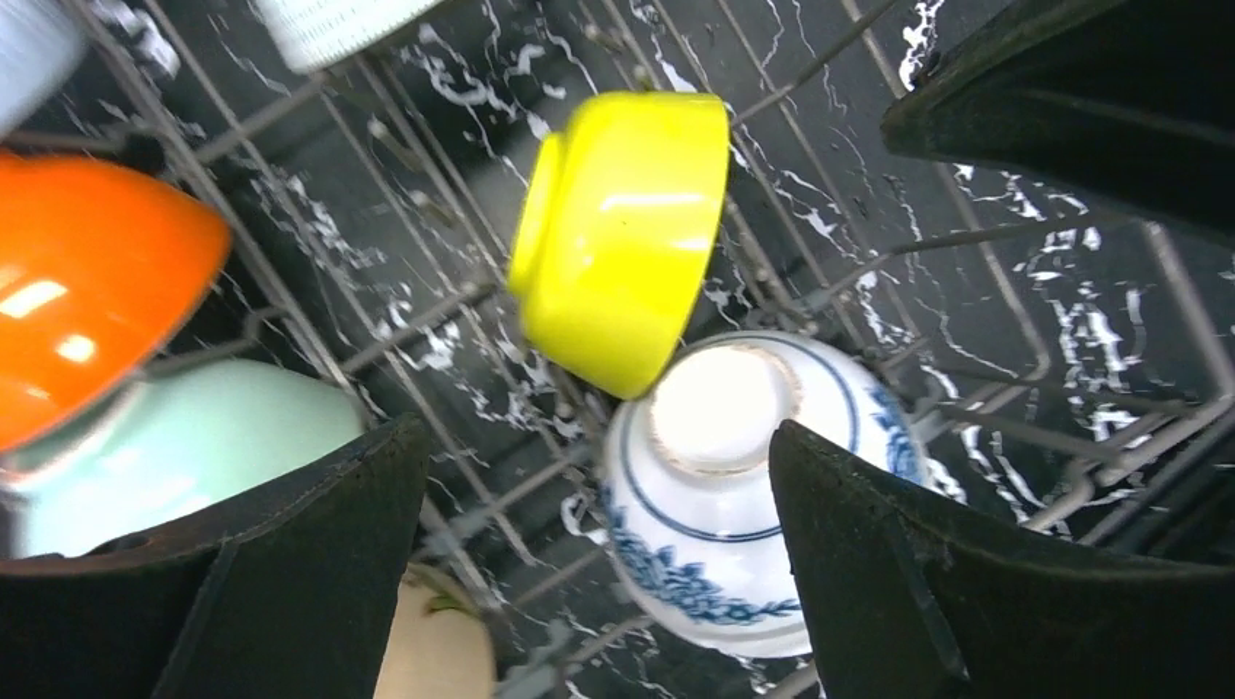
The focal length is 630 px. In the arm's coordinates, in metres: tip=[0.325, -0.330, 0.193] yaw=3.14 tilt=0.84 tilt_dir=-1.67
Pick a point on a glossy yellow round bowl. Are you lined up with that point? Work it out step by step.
Glossy yellow round bowl: pixel (619, 224)
Spot straight below the gripper: (564, 376)
Error right in the picture ≈ 0.012 m
Error up in the picture ≈ 0.057 m
Picture right, in the arm's axes = (cos(yaw), sin(yaw)) = (cos(3.14), sin(3.14)) = (-1.000, 0.002)
Picture up, in the arm's axes = (-sin(yaw), cos(yaw)) = (-0.002, -1.000)
Move = error right × picture right + error up × picture up = 0.012 × (-1.000, 0.002) + 0.057 × (-0.002, -1.000) = (-0.012, -0.057) m
New position = tip + move = (0.325, -0.330) + (-0.012, -0.057) = (0.313, -0.387) m
Distance to move = √((-0.012)² + (-0.057)²) = 0.058 m
Lined up (within 0.02 m)? 0.058 ≥ 0.02, so no
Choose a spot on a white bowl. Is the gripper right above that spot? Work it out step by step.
White bowl: pixel (324, 29)
Spot straight below the gripper: (564, 376)
Error right in the picture ≈ -0.070 m
Error up in the picture ≈ 0.103 m
Picture right, in the arm's axes = (cos(yaw), sin(yaw)) = (cos(3.14), sin(3.14)) = (-1.000, 0.002)
Picture up, in the arm's axes = (-sin(yaw), cos(yaw)) = (-0.002, -1.000)
Move = error right × picture right + error up × picture up = -0.070 × (-1.000, 0.002) + 0.103 × (-0.002, -1.000) = (0.070, -0.103) m
New position = tip + move = (0.325, -0.330) + (0.070, -0.103) = (0.395, -0.433) m
Distance to move = √(0.070² + (-0.103)²) = 0.125 m
Lined up (within 0.02 m)? 0.125 ≥ 0.02, so no
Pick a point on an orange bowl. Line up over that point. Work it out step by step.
Orange bowl: pixel (114, 287)
Spot straight below the gripper: (564, 376)
Error right in the picture ≈ -0.151 m
Error up in the picture ≈ 0.038 m
Picture right, in the arm's axes = (cos(yaw), sin(yaw)) = (cos(3.14), sin(3.14)) = (-1.000, 0.002)
Picture up, in the arm's axes = (-sin(yaw), cos(yaw)) = (-0.002, -1.000)
Move = error right × picture right + error up × picture up = -0.151 × (-1.000, 0.002) + 0.038 × (-0.002, -1.000) = (0.151, -0.038) m
New position = tip + move = (0.325, -0.330) + (0.151, -0.038) = (0.476, -0.368) m
Distance to move = √(0.151² + (-0.038)²) = 0.156 m
Lined up to begin with (within 0.02 m)? 0.156 ≥ 0.02, so no
